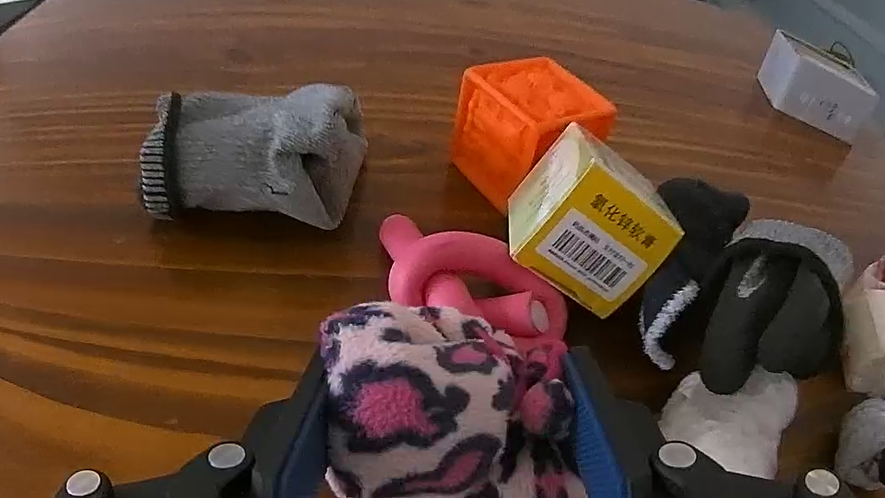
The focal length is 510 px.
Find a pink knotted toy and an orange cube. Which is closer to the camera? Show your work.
Pink knotted toy: at (428, 266), depth ≈ 17.0 cm
Orange cube: at (515, 106), depth ≈ 20.8 cm
Depths: 17.0 < 20.8
Closer: pink knotted toy
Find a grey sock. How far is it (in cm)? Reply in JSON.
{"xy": [286, 155], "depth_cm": 17.6}
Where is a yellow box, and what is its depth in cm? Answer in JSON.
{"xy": [593, 229], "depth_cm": 16.2}
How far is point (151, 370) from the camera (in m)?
0.15
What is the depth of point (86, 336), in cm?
15.4
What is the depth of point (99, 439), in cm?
12.8
